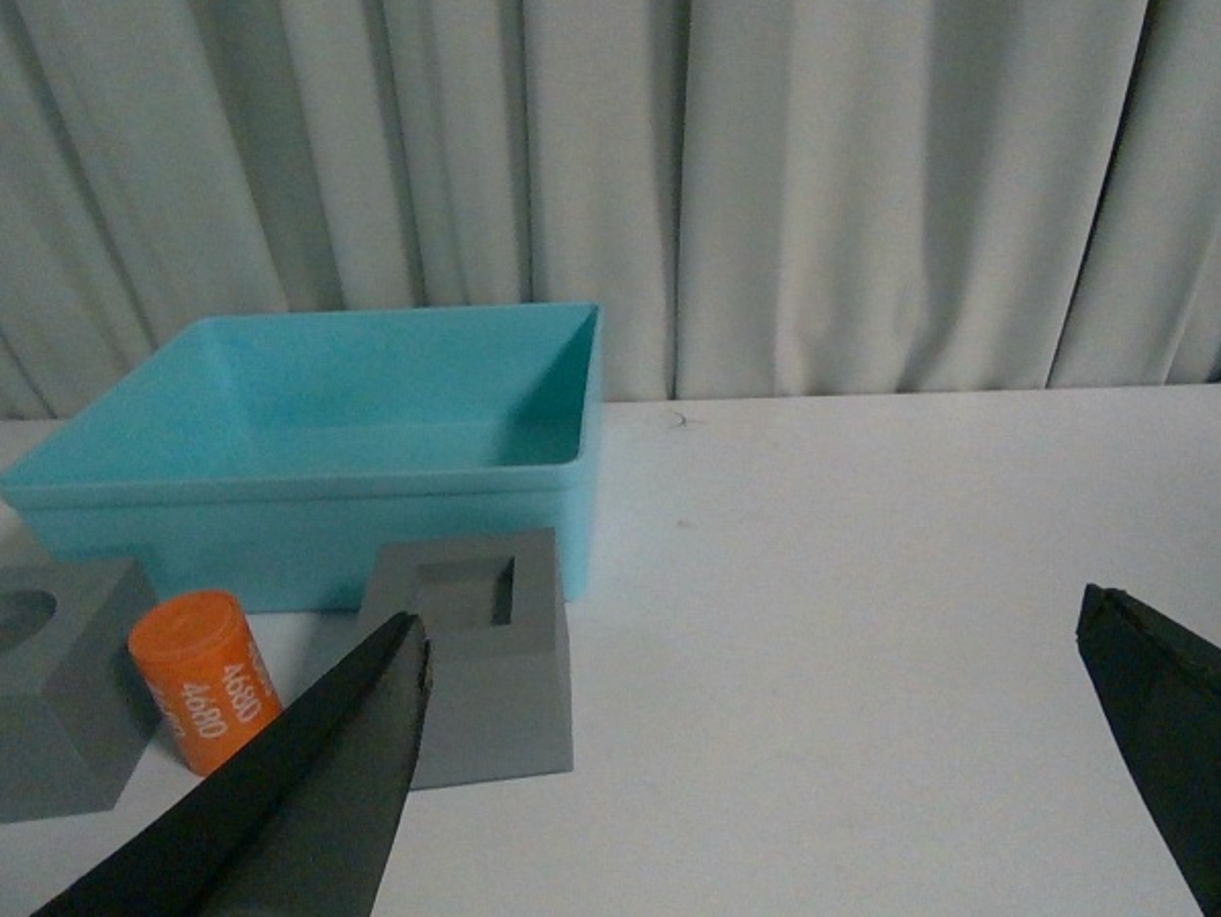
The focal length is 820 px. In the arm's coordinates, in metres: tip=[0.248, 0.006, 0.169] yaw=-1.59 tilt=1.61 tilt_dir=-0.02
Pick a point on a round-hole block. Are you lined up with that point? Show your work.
Round-hole block: at (52, 681)
Going straight down, the gripper lands: below the picture
Error right in the picture ≈ -0.270 m
Error up in the picture ≈ 0.176 m
Picture right, in the arm's axes = (cos(yaw), sin(yaw)) = (cos(-1.59), sin(-1.59)) = (-0.019, -1.000)
Picture up, in the arm's axes = (-sin(yaw), cos(yaw)) = (1.000, -0.019)
Move = error right × picture right + error up × picture up = -0.270 × (-0.019, -1.000) + 0.176 × (1.000, -0.019) = (0.181, 0.267) m
New position = tip + move = (0.248, 0.006) + (0.181, 0.267) = (0.429, 0.273) m
Length of the move = √(0.181² + 0.267²) = 0.323 m
Lined up (within 0.02 m)? 0.323 ≥ 0.02, so no
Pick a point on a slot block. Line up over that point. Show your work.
Slot block: at (480, 652)
Going straight down, the gripper lands: below the picture
Error right in the picture ≈ -0.089 m
Error up in the picture ≈ 0.188 m
Picture right, in the arm's axes = (cos(yaw), sin(yaw)) = (cos(-1.59), sin(-1.59)) = (-0.019, -1.000)
Picture up, in the arm's axes = (-sin(yaw), cos(yaw)) = (1.000, -0.019)
Move = error right × picture right + error up × picture up = -0.089 × (-0.019, -1.000) + 0.188 × (1.000, -0.019) = (0.190, 0.085) m
New position = tip + move = (0.248, 0.006) + (0.190, 0.085) = (0.438, 0.091) m
Length of the move = √(0.190² + 0.085²) = 0.208 m
Lined up before moving (within 0.02 m)? 0.208 ≥ 0.02, so no
